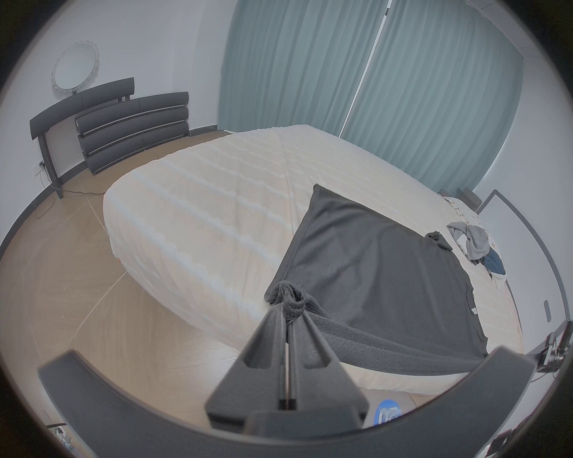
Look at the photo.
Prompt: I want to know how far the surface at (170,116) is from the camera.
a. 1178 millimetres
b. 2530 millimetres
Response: a. 1178 millimetres

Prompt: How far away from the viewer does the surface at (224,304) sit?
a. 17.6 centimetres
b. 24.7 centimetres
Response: a. 17.6 centimetres

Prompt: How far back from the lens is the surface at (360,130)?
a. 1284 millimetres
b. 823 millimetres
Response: a. 1284 millimetres

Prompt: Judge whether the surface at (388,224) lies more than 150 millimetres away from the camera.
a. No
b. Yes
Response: b. Yes

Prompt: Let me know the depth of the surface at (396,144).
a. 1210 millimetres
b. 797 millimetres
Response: a. 1210 millimetres

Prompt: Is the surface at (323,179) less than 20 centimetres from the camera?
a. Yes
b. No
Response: b. No

